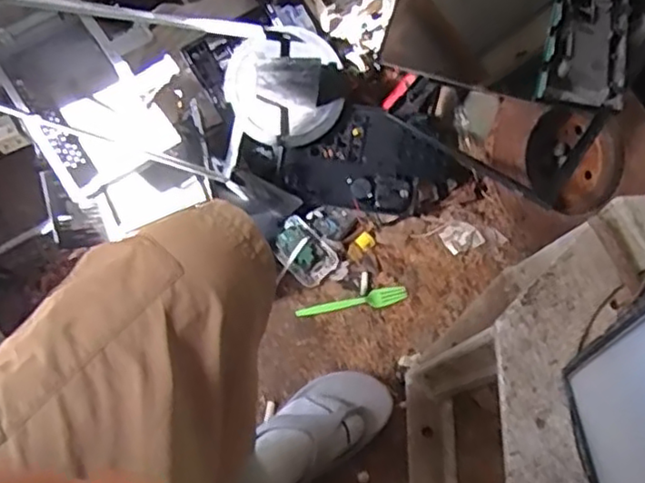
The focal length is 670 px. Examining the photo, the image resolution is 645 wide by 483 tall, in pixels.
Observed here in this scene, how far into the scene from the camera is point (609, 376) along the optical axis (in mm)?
518

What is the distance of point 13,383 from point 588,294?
454mm

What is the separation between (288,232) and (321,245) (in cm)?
5.2

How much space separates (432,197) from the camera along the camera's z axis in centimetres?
97.6

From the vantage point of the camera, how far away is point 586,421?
0.53 metres

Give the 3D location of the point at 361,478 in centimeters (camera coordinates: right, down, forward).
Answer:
(5.0, 30.6, 86.1)

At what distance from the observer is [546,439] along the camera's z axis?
20.82 inches

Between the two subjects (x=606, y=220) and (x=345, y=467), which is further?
(x=345, y=467)

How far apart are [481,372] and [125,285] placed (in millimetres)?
405

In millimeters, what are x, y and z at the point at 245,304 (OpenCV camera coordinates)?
(-54, 44, 466)

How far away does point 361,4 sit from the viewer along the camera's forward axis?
1031 mm

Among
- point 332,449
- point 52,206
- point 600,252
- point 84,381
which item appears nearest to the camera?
point 84,381

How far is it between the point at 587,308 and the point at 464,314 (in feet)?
1.20

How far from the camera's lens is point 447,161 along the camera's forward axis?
0.94 m

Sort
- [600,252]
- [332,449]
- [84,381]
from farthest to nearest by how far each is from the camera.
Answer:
[332,449] → [600,252] → [84,381]

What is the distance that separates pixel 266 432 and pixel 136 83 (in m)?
0.48

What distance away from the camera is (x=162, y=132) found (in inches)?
33.65

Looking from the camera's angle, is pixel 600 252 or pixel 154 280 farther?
pixel 600 252

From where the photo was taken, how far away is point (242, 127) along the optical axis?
88.9cm

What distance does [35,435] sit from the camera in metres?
0.42

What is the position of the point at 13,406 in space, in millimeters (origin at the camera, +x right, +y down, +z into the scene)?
(-197, 105, 423)

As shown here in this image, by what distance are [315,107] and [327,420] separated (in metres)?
0.43
